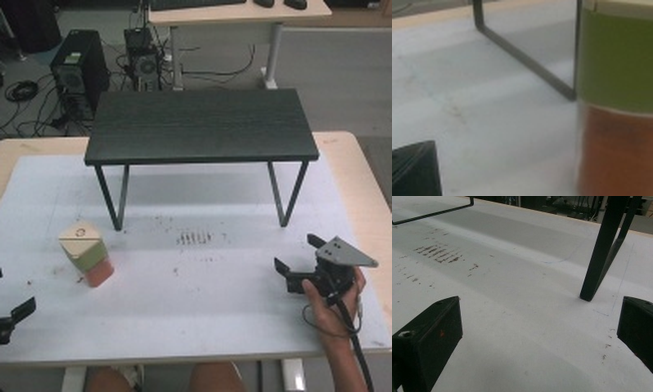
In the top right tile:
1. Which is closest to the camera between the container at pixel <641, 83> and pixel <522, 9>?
The container at pixel <641, 83> is in front.
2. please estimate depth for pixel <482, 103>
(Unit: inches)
Depth: 13.0in.
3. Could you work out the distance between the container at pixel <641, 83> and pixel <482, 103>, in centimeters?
That's roughly 18.2cm.
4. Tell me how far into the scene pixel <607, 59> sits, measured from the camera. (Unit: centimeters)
Around 16.9cm.
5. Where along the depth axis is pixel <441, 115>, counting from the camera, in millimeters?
Its depth is about 316mm.
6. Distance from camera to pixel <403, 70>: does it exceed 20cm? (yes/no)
yes
